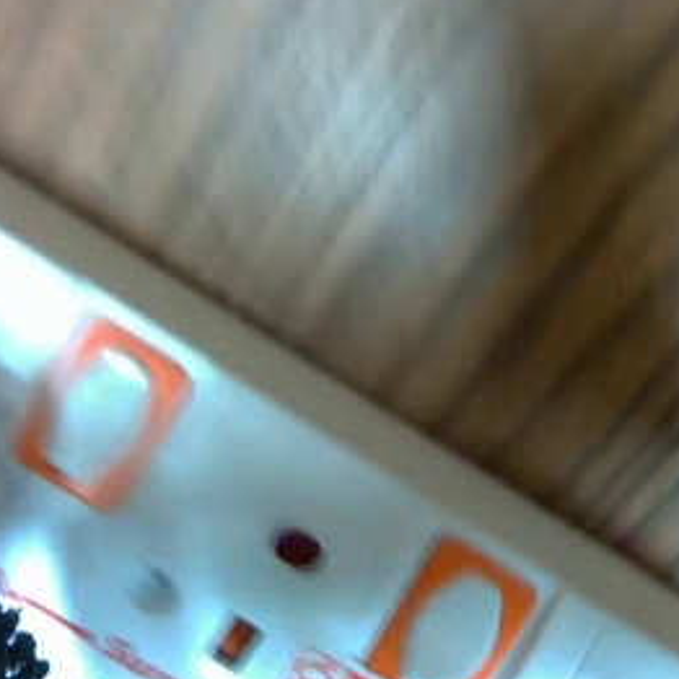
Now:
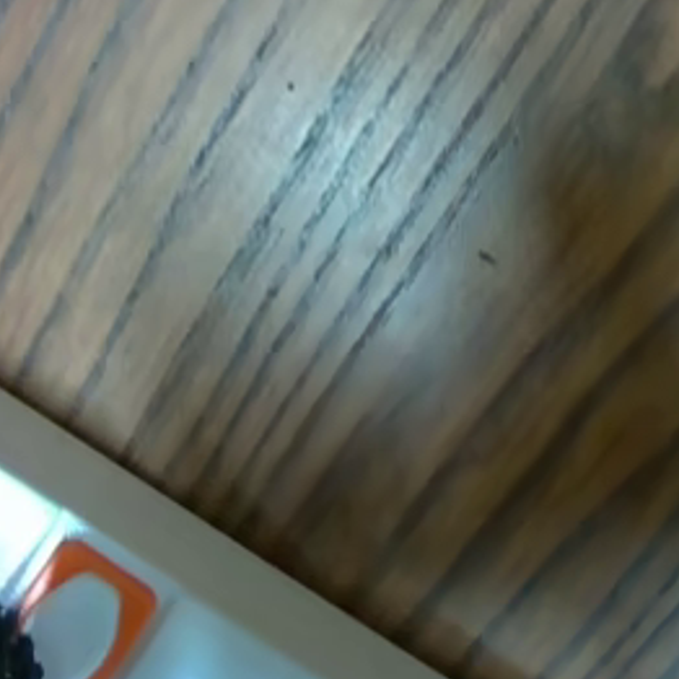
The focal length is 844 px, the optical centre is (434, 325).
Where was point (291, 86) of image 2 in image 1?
out of view
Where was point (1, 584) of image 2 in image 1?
[29, 358]
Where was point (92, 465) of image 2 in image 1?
[116, 255]
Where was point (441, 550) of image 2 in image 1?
[474, 342]
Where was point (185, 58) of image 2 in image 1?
out of view
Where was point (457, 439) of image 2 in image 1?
[491, 225]
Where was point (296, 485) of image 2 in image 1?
[325, 278]
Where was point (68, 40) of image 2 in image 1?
out of view
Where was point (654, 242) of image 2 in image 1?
out of view
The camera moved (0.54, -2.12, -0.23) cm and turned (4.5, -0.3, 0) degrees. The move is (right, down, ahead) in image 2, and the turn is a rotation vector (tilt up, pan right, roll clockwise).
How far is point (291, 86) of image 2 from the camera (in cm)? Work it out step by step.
Same point in image 1: out of view, so can't triangulate
Estimated depth ≈ 11.7 cm
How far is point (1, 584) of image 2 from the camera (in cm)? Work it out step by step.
Same point in image 1: (29, 358)
Lens distortion: small
Without the rotation = (29, 358) rotated by (-4.5, 0.3, 0) degrees = (32, 425)
Shift in y = 425 - 584 = -159 px
Pixels from centre = 425 - 325 = 100 px
Depth = (focal length · move down - pixels from centre · move ahead) / shift = (844 · (-2.12) - 100 · (-0.23)) / (-159) = (-1789.28 - (-23)) / (-159) = -1766.28 / (-159) = 11.1 cm
